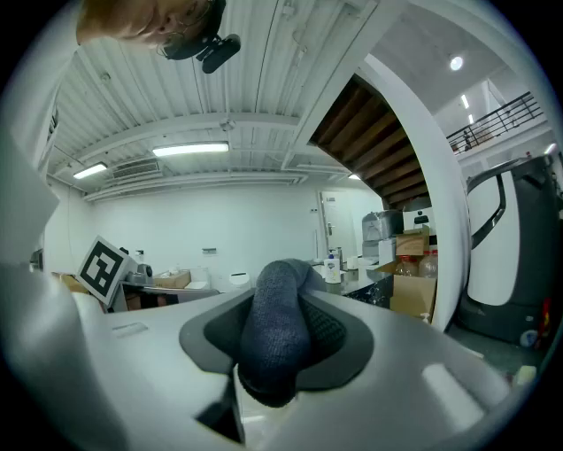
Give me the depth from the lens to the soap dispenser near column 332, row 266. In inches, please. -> 29.1 inches
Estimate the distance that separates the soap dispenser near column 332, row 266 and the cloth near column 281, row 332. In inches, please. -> 29.8 inches
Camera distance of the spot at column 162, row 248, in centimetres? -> 237.9 centimetres
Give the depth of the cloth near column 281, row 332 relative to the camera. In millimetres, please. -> 66 millimetres
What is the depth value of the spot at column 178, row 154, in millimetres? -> 1993 millimetres
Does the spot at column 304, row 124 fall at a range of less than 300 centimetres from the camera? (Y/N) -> Y
